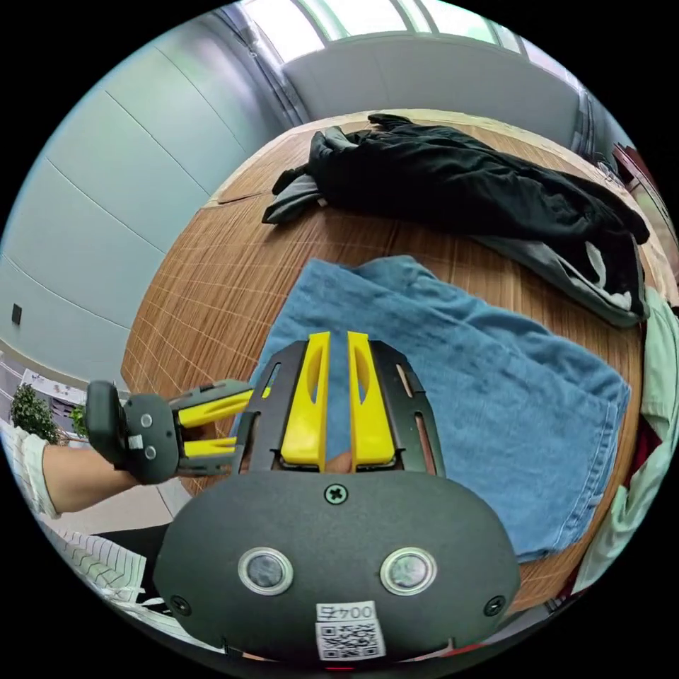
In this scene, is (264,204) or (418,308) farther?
(264,204)

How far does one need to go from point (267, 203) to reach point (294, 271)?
33.1cm

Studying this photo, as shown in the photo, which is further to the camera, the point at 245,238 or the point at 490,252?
the point at 245,238

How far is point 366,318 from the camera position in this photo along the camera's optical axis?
10.26 inches

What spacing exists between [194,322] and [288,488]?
19.72 inches

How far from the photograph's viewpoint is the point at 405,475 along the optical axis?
1.87 inches

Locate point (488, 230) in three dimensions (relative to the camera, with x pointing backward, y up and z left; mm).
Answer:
(-235, 184, -240)

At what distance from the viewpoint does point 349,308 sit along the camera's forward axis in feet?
0.892

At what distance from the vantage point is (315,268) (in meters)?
0.288

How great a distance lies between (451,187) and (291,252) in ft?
1.035

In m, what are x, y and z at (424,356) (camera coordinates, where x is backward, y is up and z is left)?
(-0.223, -0.015, -0.100)

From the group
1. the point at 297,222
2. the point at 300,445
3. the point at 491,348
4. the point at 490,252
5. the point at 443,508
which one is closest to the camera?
the point at 443,508

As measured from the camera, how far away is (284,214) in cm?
38.4

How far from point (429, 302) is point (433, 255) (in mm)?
108

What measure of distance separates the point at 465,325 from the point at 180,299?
0.678 metres

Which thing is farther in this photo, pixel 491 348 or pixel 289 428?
pixel 491 348

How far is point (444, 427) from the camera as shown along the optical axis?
0.631ft

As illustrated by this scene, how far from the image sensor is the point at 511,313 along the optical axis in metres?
0.196

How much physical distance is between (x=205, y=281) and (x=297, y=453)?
54.7 centimetres

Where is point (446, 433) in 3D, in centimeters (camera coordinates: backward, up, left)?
(-19.0, -10.2, -11.9)

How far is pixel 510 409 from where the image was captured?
0.171 metres

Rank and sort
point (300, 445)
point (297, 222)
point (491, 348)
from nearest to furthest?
point (300, 445)
point (491, 348)
point (297, 222)

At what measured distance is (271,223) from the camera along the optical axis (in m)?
0.389
